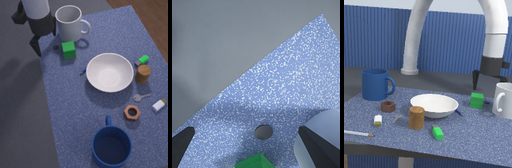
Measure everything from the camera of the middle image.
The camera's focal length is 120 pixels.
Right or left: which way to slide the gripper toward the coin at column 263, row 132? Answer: Right.
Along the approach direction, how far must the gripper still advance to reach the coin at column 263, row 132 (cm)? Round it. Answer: 2 cm.
